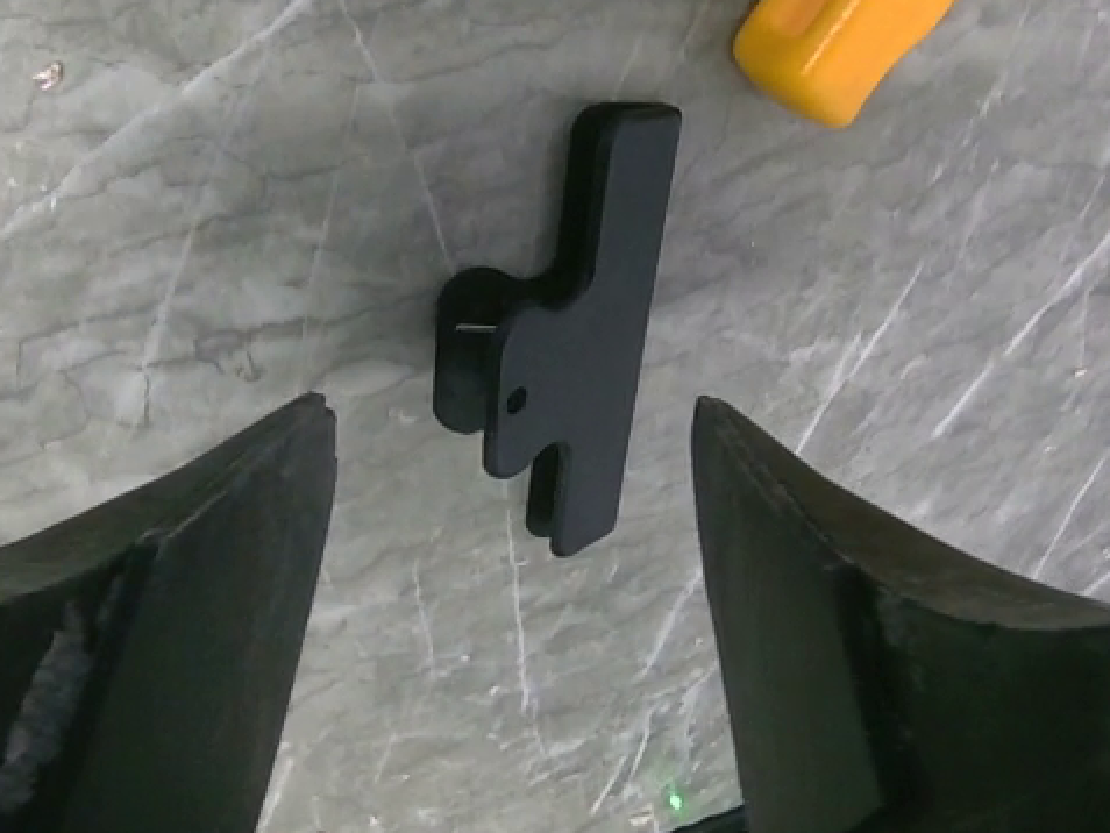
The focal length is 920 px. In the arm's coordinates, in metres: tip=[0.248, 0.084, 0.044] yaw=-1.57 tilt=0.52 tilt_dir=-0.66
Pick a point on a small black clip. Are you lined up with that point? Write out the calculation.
Small black clip: pixel (573, 317)
Spot straight below the gripper: (478, 352)
Error right in the image: about 0.020 m
Error up in the image: about 0.002 m
Image right, in the arm's axes = (cos(yaw), sin(yaw)) = (cos(-1.57), sin(-1.57)) = (0.001, -1.000)
Image up, in the arm's axes = (-sin(yaw), cos(yaw)) = (1.000, 0.001)
Move = error right * image right + error up * image up = 0.020 * (0.001, -1.000) + 0.002 * (1.000, 0.001) = (0.002, -0.020) m
Goal = tip + move = (0.248, 0.084) + (0.002, -0.020) = (0.250, 0.064) m
Distance to move = sqrt(0.002^2 + (-0.020)^2) = 0.02010 m
Lined up (within 0.02 m)? 0.02010 >= 0.02, so no
